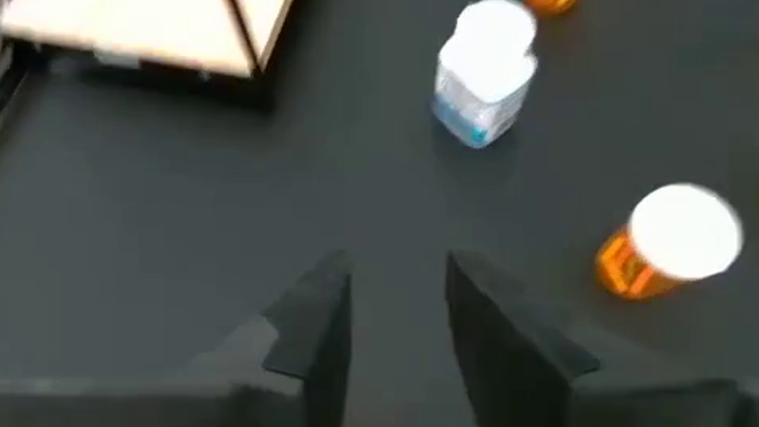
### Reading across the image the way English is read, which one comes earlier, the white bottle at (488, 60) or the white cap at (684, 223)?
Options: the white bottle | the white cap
the white bottle

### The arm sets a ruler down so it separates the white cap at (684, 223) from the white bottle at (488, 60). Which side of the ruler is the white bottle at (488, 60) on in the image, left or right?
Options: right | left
left

